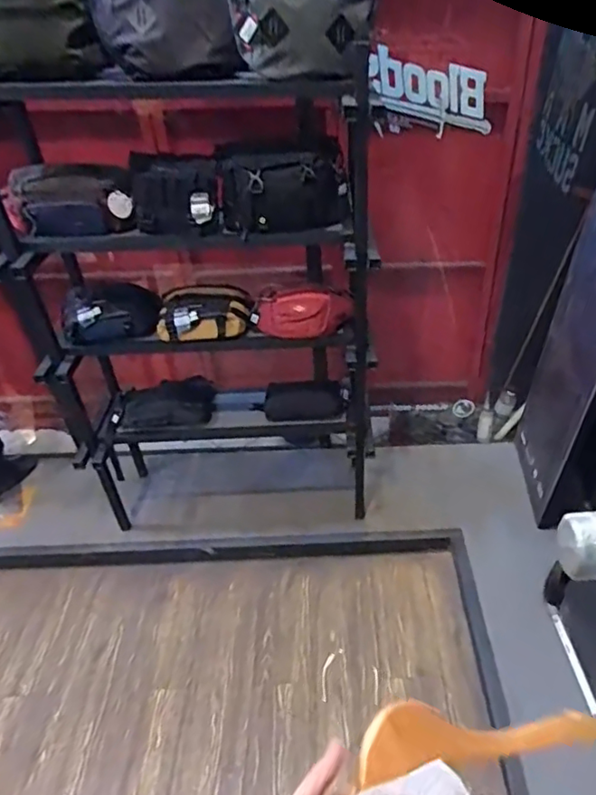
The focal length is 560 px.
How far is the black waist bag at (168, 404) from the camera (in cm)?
178.8
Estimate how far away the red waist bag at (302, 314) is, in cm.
155.1
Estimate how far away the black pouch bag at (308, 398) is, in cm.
181.4
